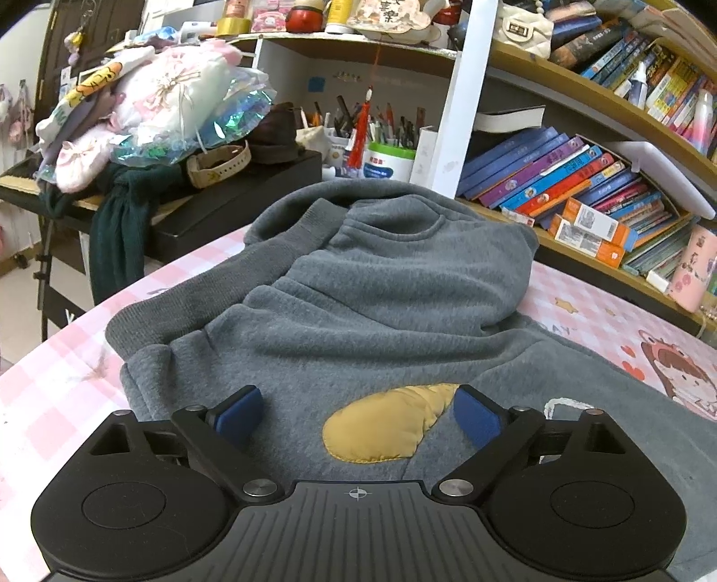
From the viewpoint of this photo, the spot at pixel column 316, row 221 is 10.0 in away.
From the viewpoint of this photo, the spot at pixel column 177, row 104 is 11.6 in away.
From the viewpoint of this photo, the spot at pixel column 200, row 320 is 6.5 in away.
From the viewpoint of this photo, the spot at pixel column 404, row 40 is 16.4 in away.
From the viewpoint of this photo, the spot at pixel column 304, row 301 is 7.7 in away.
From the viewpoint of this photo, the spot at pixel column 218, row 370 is 6.0 in away.
